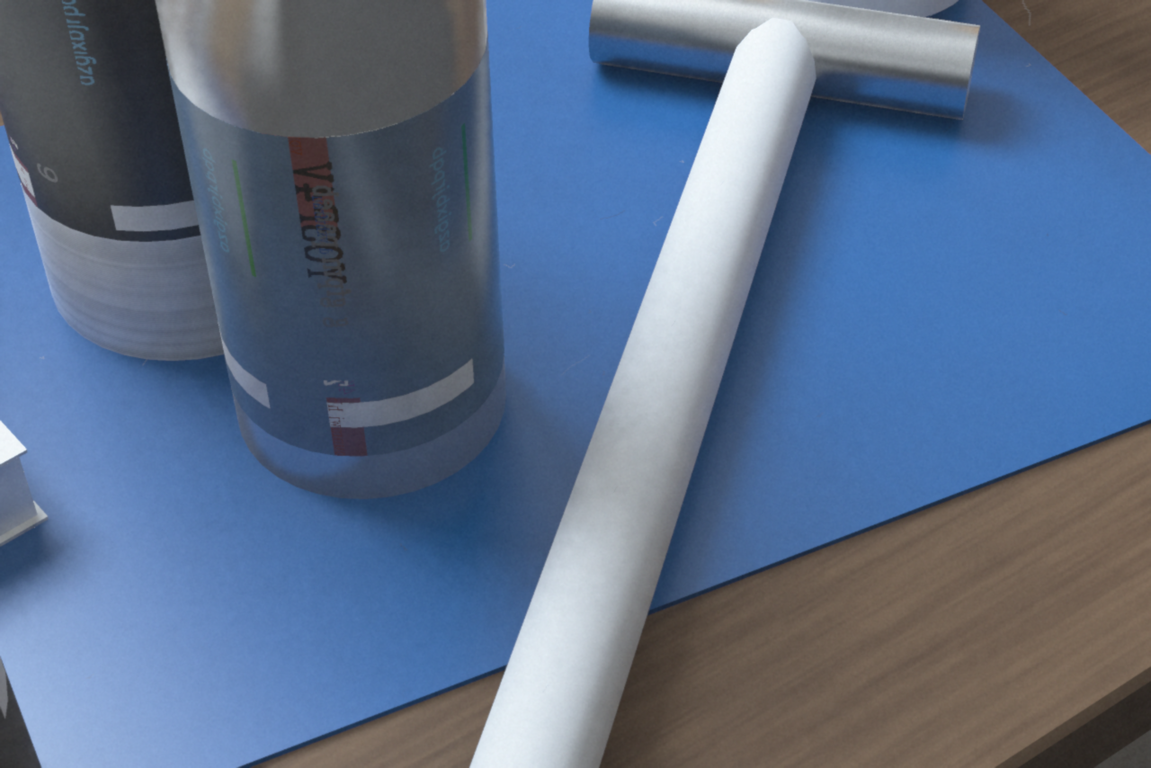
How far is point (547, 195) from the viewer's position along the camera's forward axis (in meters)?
0.532

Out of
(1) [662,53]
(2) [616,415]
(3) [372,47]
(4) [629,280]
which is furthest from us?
(1) [662,53]

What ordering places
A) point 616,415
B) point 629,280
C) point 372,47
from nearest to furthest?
point 372,47 < point 616,415 < point 629,280

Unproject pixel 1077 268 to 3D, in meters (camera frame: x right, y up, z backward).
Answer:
(0.133, 0.031, -0.508)

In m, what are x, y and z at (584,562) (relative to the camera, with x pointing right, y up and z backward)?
(0.002, -0.038, -0.406)

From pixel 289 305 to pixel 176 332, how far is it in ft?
0.261

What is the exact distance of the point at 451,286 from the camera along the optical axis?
1.374ft

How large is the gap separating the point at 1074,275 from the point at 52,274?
26.6 cm

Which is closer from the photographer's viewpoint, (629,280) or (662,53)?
(629,280)

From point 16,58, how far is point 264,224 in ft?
0.263

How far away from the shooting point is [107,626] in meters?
0.427

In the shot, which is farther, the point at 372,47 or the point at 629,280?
the point at 629,280

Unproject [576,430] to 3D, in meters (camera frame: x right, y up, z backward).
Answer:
(0.000, -0.011, -0.468)

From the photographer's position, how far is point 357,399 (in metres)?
0.429

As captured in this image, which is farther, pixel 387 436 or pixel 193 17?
pixel 387 436

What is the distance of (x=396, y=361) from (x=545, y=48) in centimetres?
18.8

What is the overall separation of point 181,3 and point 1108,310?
0.255 m

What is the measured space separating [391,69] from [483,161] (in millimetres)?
45

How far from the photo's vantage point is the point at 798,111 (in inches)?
20.76

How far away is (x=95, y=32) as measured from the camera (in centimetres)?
41.6

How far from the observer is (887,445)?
464 mm

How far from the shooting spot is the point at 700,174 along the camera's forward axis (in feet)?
1.643

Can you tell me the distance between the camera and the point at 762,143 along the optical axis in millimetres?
508
